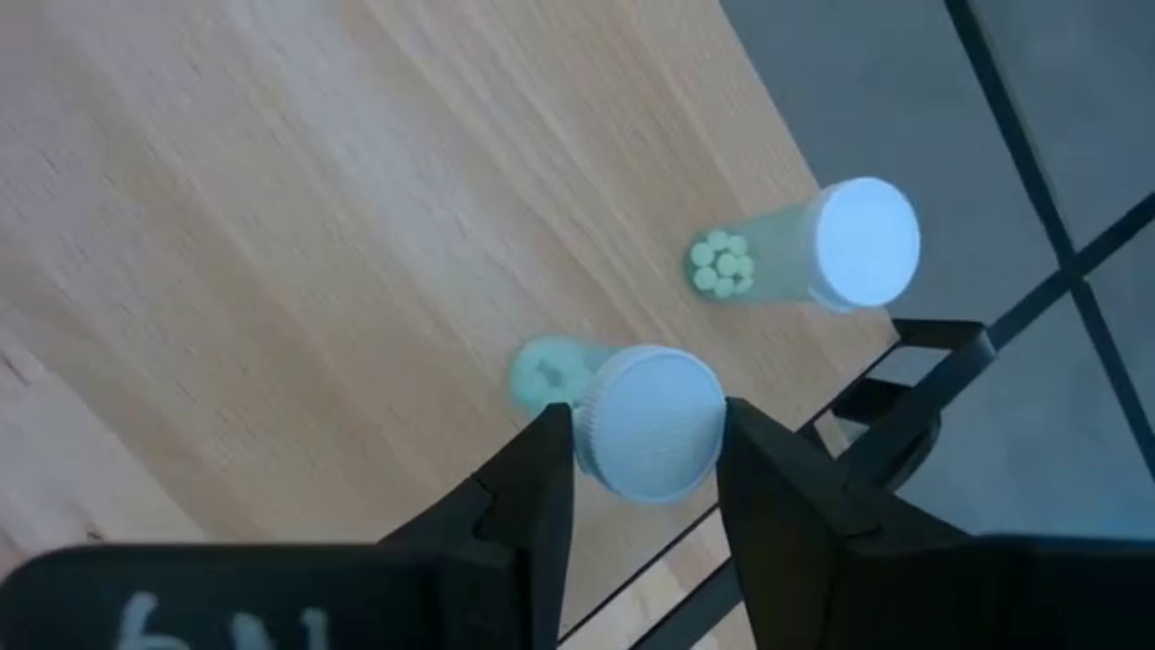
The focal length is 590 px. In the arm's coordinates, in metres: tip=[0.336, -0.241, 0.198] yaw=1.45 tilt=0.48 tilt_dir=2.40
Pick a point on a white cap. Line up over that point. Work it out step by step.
White cap: pixel (652, 412)
Spot straight below the gripper: (637, 427)
Offset right in the image ≈ -0.002 m
Offset up in the image ≈ 0.004 m
Image right, in the arm's axes = (cos(yaw), sin(yaw)) = (cos(1.45), sin(1.45)) = (0.121, 0.993)
Image up, in the arm's axes = (-sin(yaw), cos(yaw)) = (-0.993, 0.121)
Move = offset right × image right + offset up × image up = -0.002 × (0.121, 0.993) + 0.004 × (-0.993, 0.121) = (-0.004, -0.002) m
Goal = tip + move = (0.336, -0.241) + (-0.004, -0.002) = (0.332, -0.243) m
Length of the move = √((-0.004)² + (-0.002)²) = 0.004 m
Lined up to begin with (within 0.02 m)? 0.004 < 0.02, so yes
